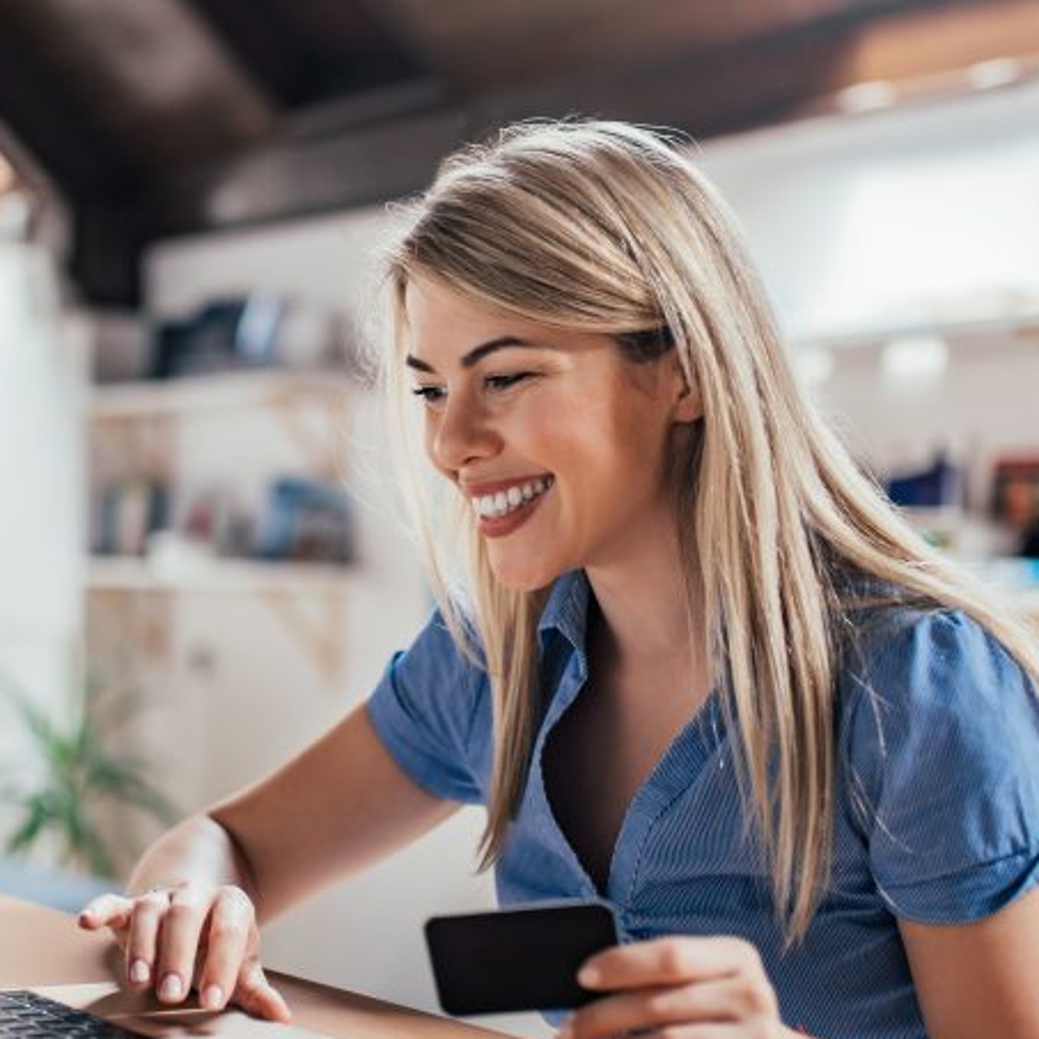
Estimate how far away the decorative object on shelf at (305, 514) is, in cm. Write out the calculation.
Endpoints: (256, 533), (355, 533)
Physical span ≈ 24.2 cm
Span in pixels = 355 - 256 = 99 px
Focal length ≈ 2120 px
Distance from the camera = focal length * physical span / span in pixels = 2120 * 24.2 / 99 = 518.2 cm
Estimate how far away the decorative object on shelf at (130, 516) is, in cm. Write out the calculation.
Endpoints: (91, 518), (169, 518)
Physical span ≈ 21.6 cm
Span in pixels = 169 - 91 = 78 px
Distance from the camera = focal length * physical span / span in pixels = 2120 * 21.6 / 78 = 587.1 cm
